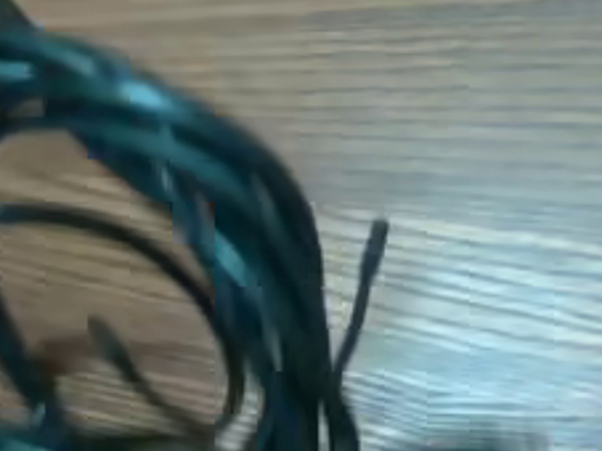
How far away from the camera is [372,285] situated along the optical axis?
0.38 m

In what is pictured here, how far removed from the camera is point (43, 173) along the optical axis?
0.42m

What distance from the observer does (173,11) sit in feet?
1.44

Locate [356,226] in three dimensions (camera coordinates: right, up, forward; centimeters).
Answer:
(2.5, 0.0, 38.9)

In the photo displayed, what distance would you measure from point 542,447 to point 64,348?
0.21 metres

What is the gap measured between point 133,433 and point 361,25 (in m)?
0.22

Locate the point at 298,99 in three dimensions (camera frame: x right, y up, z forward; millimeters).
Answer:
(-1, 61, 412)

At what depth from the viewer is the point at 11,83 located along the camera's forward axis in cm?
15.8

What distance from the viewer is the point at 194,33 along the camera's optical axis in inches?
17.00

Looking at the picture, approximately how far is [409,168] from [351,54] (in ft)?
0.22

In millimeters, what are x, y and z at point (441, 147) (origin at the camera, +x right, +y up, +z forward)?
(64, 36, 393)

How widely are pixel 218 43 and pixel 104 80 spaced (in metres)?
0.28

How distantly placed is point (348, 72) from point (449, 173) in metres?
0.07

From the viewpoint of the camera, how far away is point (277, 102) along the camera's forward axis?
413 mm

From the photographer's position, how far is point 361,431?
36.1 centimetres

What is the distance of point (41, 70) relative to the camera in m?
0.15

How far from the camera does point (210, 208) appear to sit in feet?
0.54
